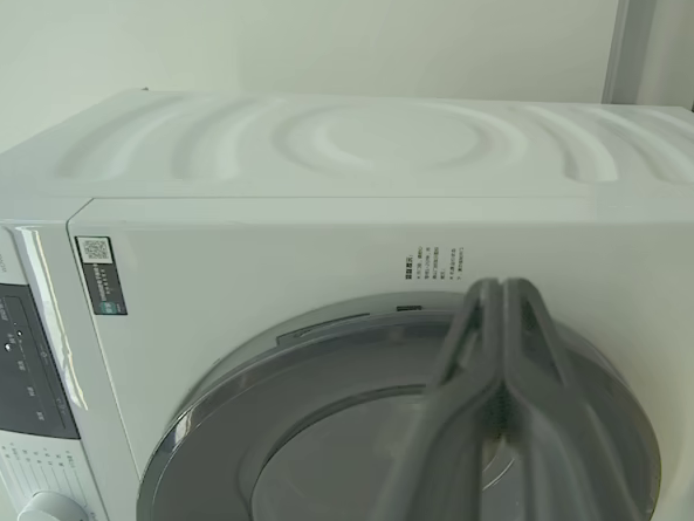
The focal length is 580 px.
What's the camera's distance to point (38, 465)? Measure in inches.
Measured from the camera, point (38, 465) is 21.7 inches away.
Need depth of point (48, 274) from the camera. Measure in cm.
Point (48, 274) lies at roughly 46.1 centimetres from the camera.
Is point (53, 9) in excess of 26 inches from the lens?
yes
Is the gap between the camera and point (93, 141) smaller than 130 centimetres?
yes
